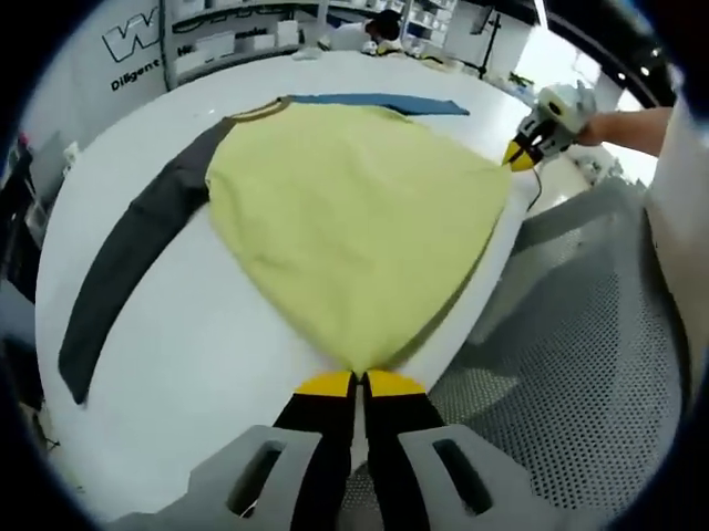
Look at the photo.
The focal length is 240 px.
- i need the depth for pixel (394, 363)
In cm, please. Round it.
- 15 cm
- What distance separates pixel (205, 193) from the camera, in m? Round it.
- 0.21 m
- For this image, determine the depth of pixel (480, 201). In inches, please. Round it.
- 10 in
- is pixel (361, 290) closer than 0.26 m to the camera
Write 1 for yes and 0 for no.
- 1
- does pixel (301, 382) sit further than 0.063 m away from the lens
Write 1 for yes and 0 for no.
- 1
